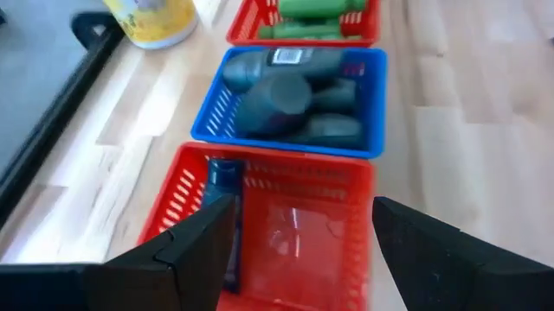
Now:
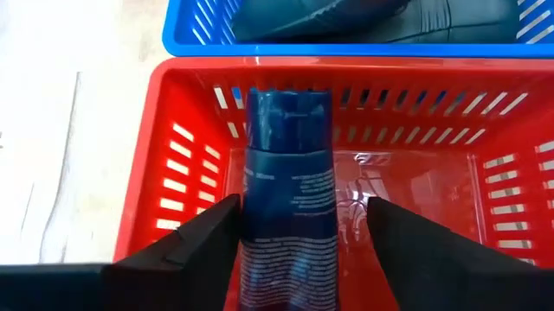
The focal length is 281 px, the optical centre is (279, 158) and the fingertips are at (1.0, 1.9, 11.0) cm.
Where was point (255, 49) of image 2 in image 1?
[230, 140]
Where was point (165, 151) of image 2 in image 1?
[178, 182]
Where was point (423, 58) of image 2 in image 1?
[296, 151]
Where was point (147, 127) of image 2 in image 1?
[172, 170]
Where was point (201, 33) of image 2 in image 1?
[212, 127]
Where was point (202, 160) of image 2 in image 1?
[197, 189]
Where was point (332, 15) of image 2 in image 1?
[264, 128]
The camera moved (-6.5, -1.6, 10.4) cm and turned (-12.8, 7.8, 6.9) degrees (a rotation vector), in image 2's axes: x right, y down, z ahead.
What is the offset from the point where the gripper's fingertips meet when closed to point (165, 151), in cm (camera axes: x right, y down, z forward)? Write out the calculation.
In image 1: (178, 182)
Lens distortion: small
With the camera's turn undone = (178, 182) rotated by (12.8, -7.8, -6.9) degrees = (132, 134)
Disparity in x = 132 - 165 = -33 px
Pixels from centre = 132 - 279 = -147 px
Depth = (focal length * move right - pixels from centre * move ahead) / disparity = (281 * (-6.5) - (-147) * 10.4) / (-33) = (-1826.5 - (-1528.8)) / (-33) = -297.7 / (-33) = 9.0 cm
Right of the camera = (x - centre x) * depth / focal length = (165 - 279) * 9.0 / 281 = -3.7 cm
Down from the camera = (y - centre y) * depth / focal length = (151 - 158) * 9.0 / 281 = -0.2 cm
Offset = (right, down, depth) - fingertips = (-3.7, -0.2, 9.0) - (1.0, 1.9, 11.0) = (-4.7, -2.1, -2.0) cm
Between the fingers? no
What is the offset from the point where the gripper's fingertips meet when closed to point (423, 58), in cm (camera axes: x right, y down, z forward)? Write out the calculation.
In image 1: (296, 151)
Lens distortion: small
With the camera's turn undone = (296, 151) rotated by (12.8, -7.8, -6.9) degrees = (253, 87)
Disparity in x = 253 - 423 = -170 px
Pixels from centre = 253 - 279 = -26 px
Depth = (focal length * move right - pixels from centre * move ahead) / disparity = (281 * (-6.5) - (-26) * 10.4) / (-170) = (-1826.5 - (-270.4)) / (-170) = -1556.1 / (-170) = 9.2 cm
Right of the camera = (x - centre x) * depth / focal length = (423 - 279) * 9.2 / 281 = 4.7 cm
Down from the camera = (y - centre y) * depth / focal length = (58 - 158) * 9.2 / 281 = -3.3 cm
Offset = (right, down, depth) - fingertips = (4.7, -3.3, 9.2) - (1.0, 1.9, 11.0) = (3.7, -5.2, -1.8) cm
Between the fingers? no
